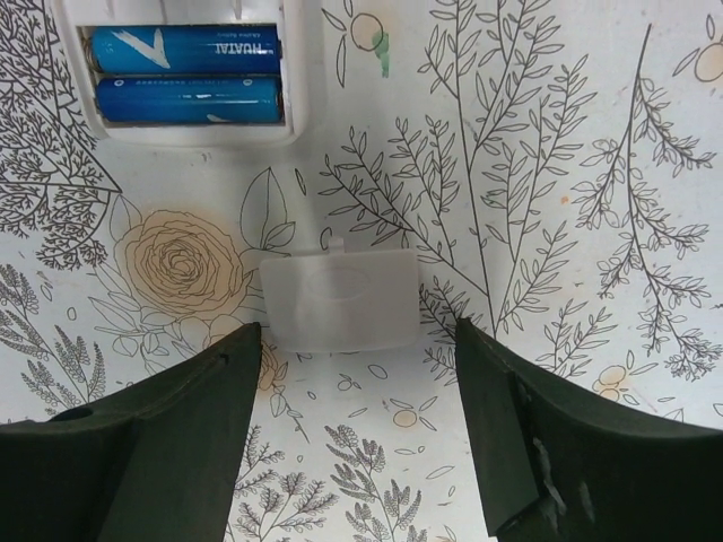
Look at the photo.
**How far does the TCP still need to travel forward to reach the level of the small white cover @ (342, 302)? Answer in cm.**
0.6cm

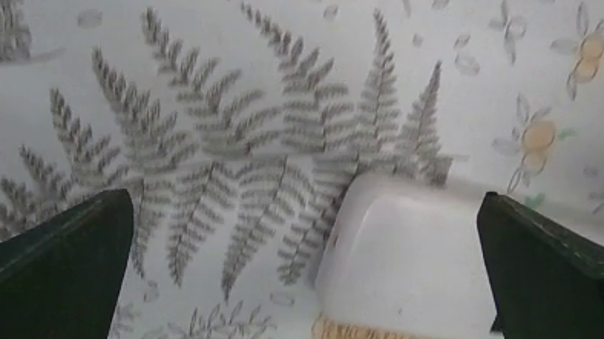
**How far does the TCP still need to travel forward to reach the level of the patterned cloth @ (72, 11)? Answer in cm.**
5.9cm

